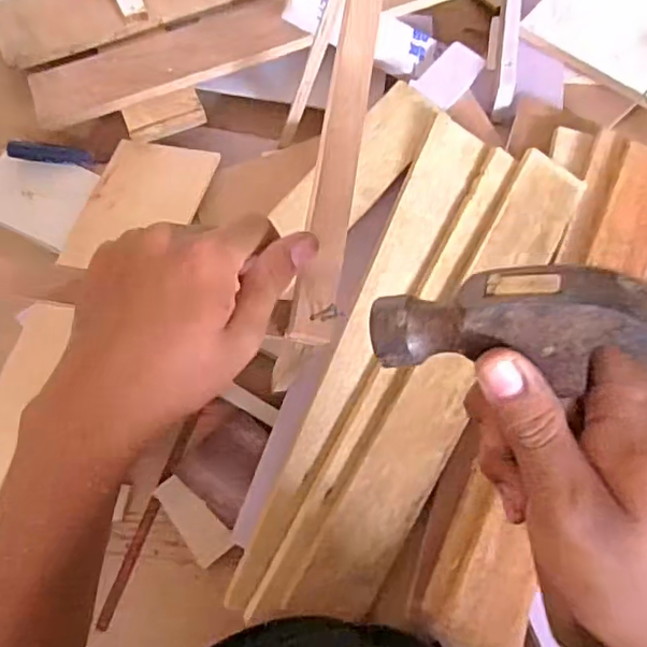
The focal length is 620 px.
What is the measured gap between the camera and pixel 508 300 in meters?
0.24

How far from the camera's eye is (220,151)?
73.7 cm

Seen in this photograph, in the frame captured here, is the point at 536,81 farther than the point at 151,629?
Yes

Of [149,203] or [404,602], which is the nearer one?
[404,602]

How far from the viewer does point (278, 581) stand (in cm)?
62.4

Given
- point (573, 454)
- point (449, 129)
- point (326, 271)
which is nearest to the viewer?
point (573, 454)

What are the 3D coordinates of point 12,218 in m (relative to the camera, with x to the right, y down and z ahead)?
(-0.385, -0.129, 0.731)

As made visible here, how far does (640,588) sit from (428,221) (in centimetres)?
48.8

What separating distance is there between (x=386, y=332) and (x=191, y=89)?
0.62 m

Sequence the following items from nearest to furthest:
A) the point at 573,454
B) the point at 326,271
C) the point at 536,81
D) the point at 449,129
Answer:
the point at 573,454 < the point at 326,271 < the point at 449,129 < the point at 536,81

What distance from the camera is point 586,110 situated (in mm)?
879

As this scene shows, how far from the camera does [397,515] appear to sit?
63.4 cm

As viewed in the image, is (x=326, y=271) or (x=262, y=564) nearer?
(x=326, y=271)

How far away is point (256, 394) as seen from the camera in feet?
2.27

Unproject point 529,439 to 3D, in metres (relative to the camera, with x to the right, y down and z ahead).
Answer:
(0.076, 0.042, 0.243)

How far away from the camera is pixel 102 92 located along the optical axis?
2.478ft

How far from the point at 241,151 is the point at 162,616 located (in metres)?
0.52

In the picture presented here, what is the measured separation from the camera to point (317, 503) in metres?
0.64

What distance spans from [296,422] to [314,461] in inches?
1.68

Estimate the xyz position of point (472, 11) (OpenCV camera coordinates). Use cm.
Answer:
(22.1, -46.7, 91.2)

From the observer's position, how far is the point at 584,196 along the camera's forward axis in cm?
70.9

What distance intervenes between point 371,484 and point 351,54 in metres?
0.42

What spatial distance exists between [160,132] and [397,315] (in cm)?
58.8
